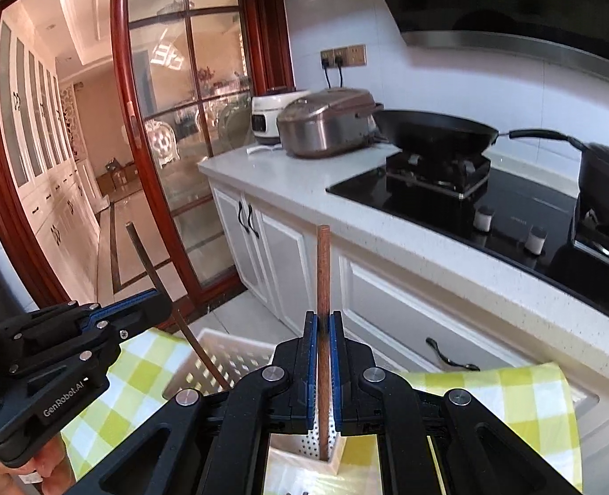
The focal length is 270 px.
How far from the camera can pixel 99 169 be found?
4.18 meters

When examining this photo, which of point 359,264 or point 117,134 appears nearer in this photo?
point 359,264

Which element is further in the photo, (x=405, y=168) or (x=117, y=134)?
(x=117, y=134)

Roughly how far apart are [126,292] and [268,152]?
1.62 metres

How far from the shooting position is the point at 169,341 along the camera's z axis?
0.43 meters

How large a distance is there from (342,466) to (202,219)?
1.39m

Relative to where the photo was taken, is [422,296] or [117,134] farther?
[117,134]

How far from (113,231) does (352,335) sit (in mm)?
3355

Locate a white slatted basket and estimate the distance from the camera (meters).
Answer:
[228, 356], 0.250 meters

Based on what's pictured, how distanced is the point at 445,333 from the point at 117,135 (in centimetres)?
610.5

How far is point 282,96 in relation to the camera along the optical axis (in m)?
1.01

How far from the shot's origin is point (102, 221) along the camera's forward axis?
3270 millimetres

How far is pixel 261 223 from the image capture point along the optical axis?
899mm

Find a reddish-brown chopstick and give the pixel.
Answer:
(323, 272)

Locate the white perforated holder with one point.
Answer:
(310,442)

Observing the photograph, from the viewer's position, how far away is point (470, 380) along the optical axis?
287mm

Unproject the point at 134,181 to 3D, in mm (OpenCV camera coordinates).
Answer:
(-3518, -1376, 4753)

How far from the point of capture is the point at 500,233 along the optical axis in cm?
38.5

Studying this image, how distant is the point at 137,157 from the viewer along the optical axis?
1030 mm

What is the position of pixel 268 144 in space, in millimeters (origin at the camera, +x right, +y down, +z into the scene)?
(-156, -436, 1103)
